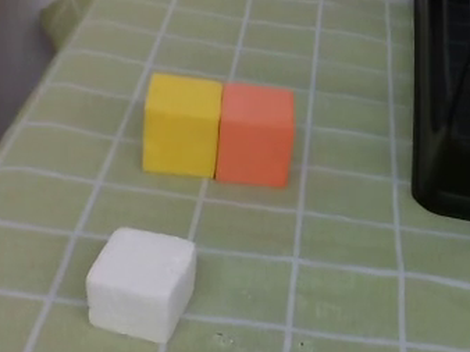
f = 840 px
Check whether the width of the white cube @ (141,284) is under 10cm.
yes
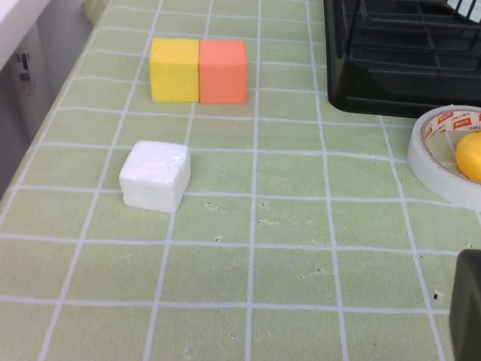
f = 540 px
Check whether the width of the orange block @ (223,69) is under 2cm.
no
